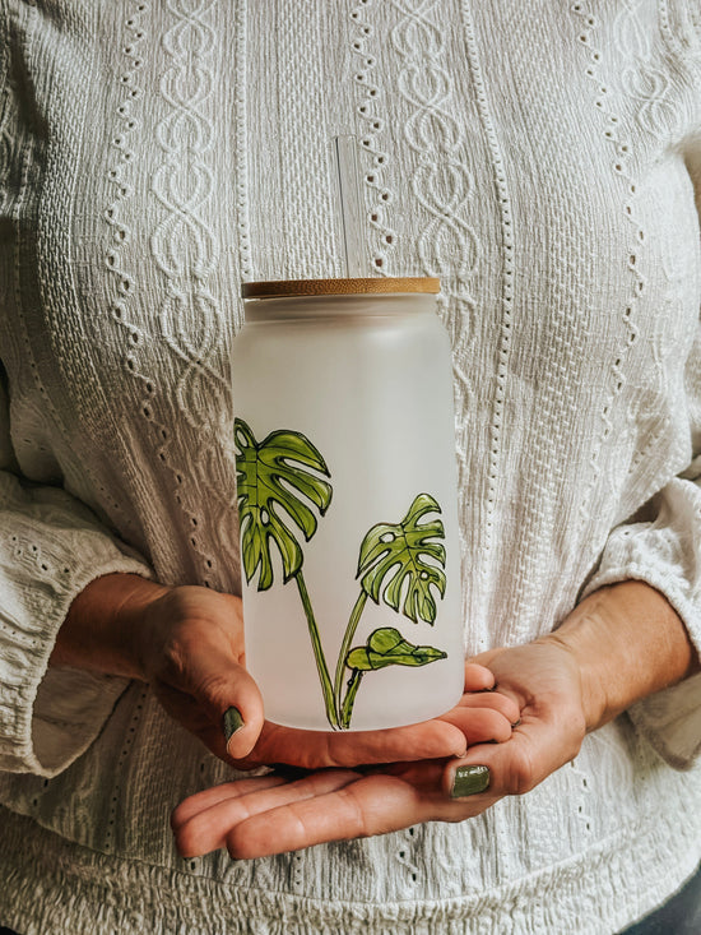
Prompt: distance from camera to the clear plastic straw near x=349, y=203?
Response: 47.9 centimeters.

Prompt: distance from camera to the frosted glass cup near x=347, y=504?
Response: 45.3 centimeters.

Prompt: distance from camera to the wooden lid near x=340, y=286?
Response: 43.5 centimeters.

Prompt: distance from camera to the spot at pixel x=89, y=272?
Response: 55.1 centimeters.

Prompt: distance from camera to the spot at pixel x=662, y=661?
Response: 57.3 centimeters.

